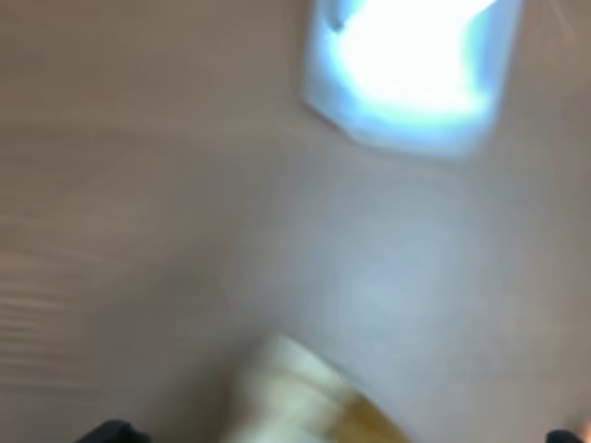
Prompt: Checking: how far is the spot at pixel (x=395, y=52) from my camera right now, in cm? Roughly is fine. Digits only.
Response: 35

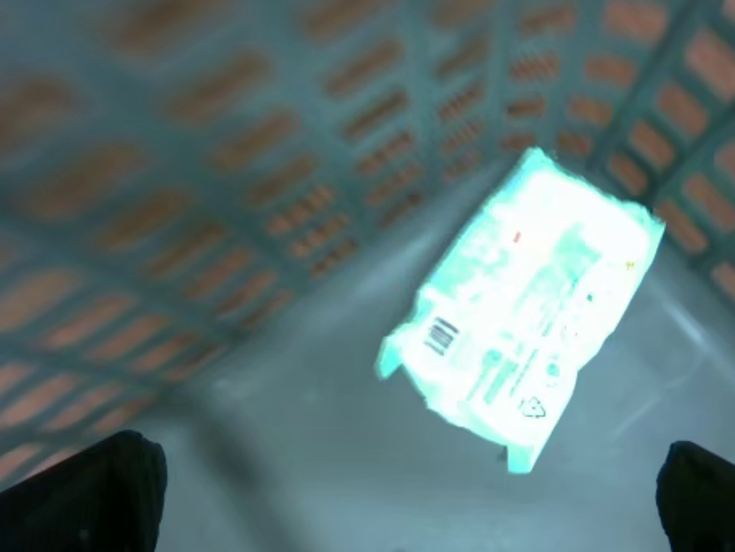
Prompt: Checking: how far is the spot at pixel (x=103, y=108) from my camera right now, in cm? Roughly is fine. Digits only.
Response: 11

